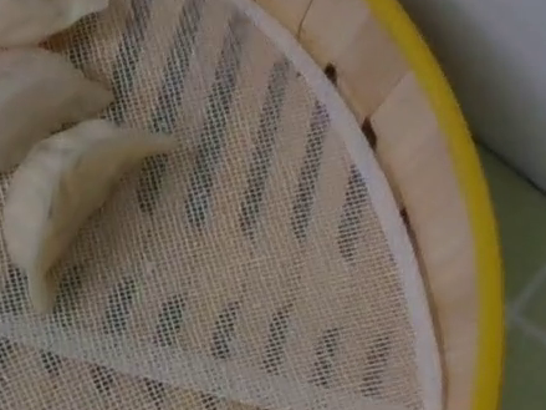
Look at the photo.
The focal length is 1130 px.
Between the liner at pixel column 85, row 350 and pixel column 70, row 203, how far is it in millimetres?
38
Distance of pixel column 70, row 203 from the lens in millimetres?
285
Checking: how far is pixel column 469, row 385 from my camera right now in millimetres?
279
